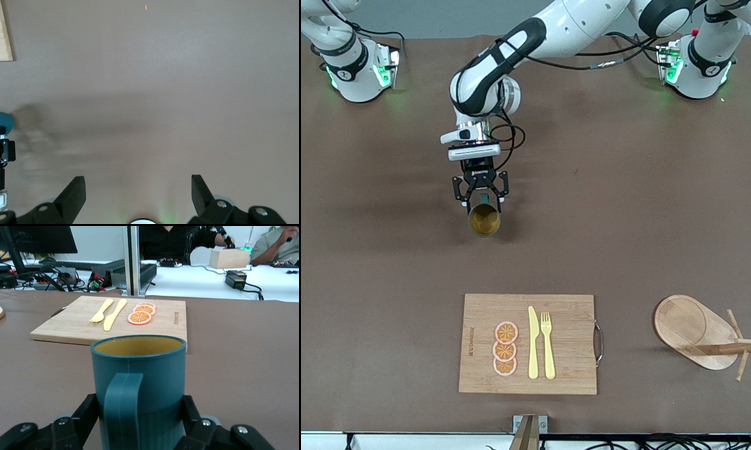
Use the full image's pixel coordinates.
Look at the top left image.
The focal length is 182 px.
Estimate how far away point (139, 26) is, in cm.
53.0
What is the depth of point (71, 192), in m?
0.12
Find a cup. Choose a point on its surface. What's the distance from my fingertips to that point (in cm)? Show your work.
Where the fingertips would meet: pixel (138, 178), depth: about 16.4 cm
Cup: pixel (5, 122), depth: about 54.8 cm
Forward = object depth - fingertip depth = 54.8 - 16.4 = 38.4 cm
Right of the fingertips: about -43.2 cm
Down from the fingertips: about -3.0 cm
Straight-line distance = sqrt(forward^2 + right^2 + down^2) = sqrt(38.4^2 + (-43.2)^2 + (-3.0)^2) = 57.9 cm
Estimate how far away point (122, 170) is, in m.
0.64
